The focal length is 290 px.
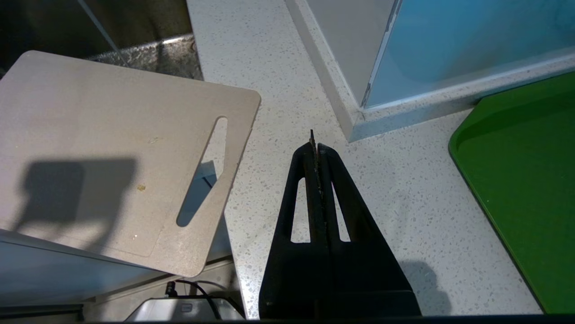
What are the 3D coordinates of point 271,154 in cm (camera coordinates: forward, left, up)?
(36.8, 2.3, 1.0)

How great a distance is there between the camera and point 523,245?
12.27 inches

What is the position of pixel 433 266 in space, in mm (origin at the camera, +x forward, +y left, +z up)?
(309, -158, -114)

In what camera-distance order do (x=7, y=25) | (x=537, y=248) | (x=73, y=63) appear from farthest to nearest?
(x=7, y=25) → (x=73, y=63) → (x=537, y=248)

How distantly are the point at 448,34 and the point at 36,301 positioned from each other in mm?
1173

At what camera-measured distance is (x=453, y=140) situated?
362 millimetres

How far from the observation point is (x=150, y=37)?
715 millimetres

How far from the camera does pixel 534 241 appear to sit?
1.030 ft

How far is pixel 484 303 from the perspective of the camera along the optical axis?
11.52 inches

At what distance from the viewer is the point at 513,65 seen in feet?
1.176

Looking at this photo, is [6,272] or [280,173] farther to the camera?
[6,272]

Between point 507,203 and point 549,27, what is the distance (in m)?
0.200

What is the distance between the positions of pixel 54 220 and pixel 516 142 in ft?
1.890

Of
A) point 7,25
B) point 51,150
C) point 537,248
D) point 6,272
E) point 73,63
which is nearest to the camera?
point 537,248

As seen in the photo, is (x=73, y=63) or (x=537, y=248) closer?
(x=537, y=248)

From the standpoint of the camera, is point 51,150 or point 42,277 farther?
point 42,277

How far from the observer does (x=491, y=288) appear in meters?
0.298

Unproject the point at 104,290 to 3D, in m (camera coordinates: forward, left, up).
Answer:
(0.968, 0.628, -0.438)

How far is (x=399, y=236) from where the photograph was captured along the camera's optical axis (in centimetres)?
32.4

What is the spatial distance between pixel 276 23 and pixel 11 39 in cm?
62.7

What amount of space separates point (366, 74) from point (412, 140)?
12.3 cm

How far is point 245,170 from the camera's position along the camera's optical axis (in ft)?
1.177

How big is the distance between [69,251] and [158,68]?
44.1 centimetres
